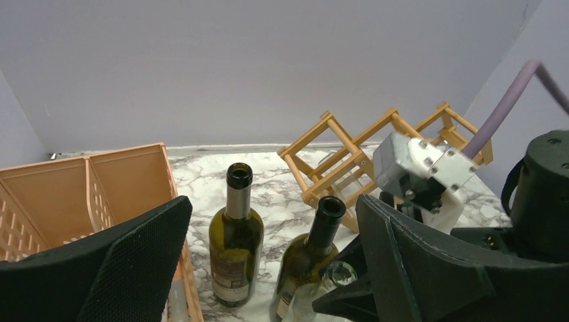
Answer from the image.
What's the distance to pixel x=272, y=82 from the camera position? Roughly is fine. approximately 70 cm
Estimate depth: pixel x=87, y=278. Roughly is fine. approximately 7 cm
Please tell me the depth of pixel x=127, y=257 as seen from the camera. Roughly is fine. approximately 9 cm
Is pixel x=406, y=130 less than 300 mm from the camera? no
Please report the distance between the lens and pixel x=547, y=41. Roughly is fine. approximately 72 cm
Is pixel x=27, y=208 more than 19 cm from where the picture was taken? yes
